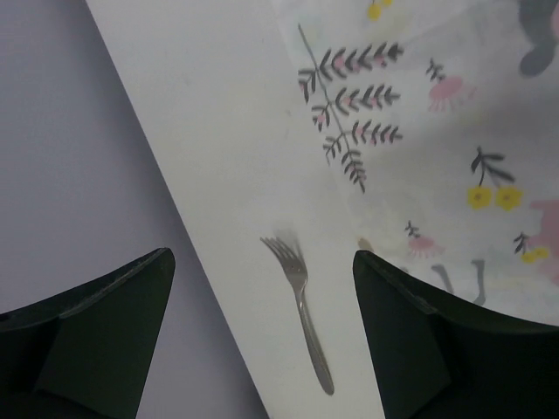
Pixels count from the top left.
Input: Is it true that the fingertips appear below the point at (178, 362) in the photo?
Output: No.
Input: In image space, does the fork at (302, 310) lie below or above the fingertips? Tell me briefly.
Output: The fork at (302, 310) appears below the fingertips in the photo.
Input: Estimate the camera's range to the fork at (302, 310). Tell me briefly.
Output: Depth: 0.333 m.
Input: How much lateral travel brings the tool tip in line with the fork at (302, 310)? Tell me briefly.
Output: Something like 0.031 m to the right.
